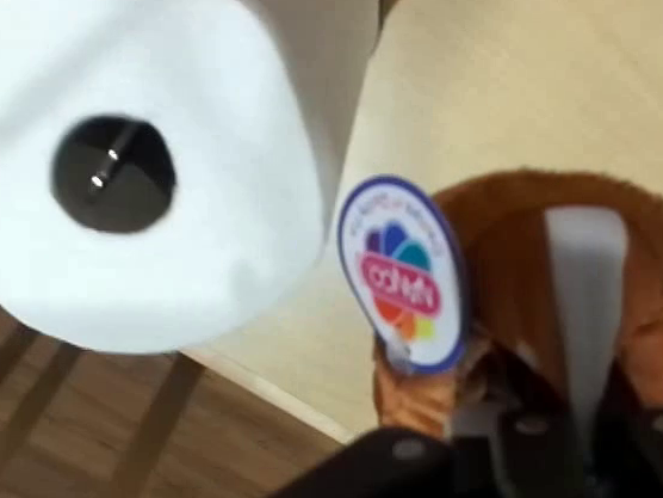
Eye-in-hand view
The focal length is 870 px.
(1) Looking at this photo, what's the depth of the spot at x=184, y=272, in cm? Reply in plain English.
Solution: The spot at x=184, y=272 is at a depth of 30.8 cm.
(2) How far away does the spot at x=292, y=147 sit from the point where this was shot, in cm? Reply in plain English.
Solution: Measured from the camera, the spot at x=292, y=147 is 28.3 cm away.
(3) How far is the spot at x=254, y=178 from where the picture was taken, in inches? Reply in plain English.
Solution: Relative to the camera, the spot at x=254, y=178 sits at a depth of 11.4 in.
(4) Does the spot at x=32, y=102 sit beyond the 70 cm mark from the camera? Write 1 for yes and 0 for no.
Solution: 0
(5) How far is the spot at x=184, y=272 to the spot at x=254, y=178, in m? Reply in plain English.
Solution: The spot at x=184, y=272 and the spot at x=254, y=178 sit about 0.045 m from each other.
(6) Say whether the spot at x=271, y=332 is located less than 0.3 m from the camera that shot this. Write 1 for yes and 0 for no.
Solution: 0
